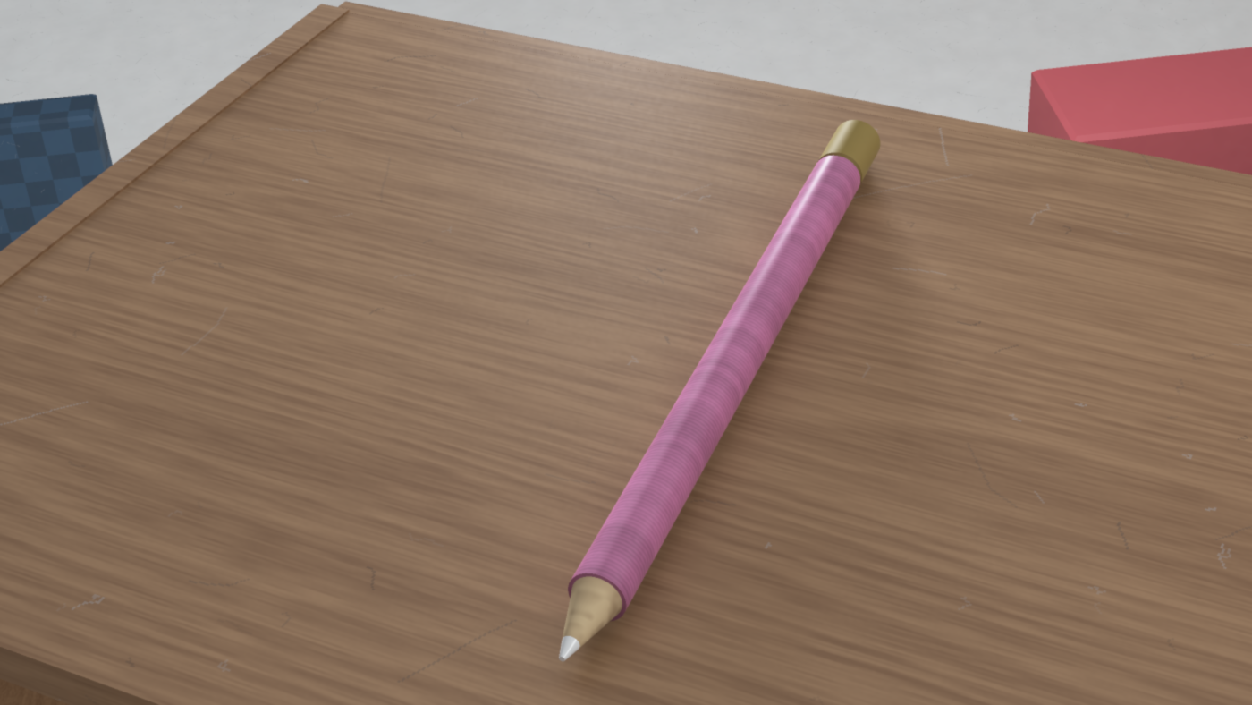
<question>Between point (534, 590) and the pen at (714, 391), how far is it?</question>
<answer>4.0 cm.</answer>
<question>Between point (748, 436) and point (716, 285), how far is it?</question>
<answer>3.8 cm.</answer>
<question>Between point (56, 634) and point (1013, 190), how far is it?</question>
<answer>16.7 cm.</answer>
<question>Between point (979, 39) and point (282, 695), how far is it?</question>
<answer>319.7 cm.</answer>
<question>How far back from the lens is the pen at (714, 391)?</question>
<answer>28.8 cm.</answer>
<question>Of point (979, 39) and point (282, 695), which lies nearer to the camera?</question>
<answer>Point (282, 695).</answer>
<question>distance from camera to point (716, 285)?</question>
<answer>32.2 cm.</answer>
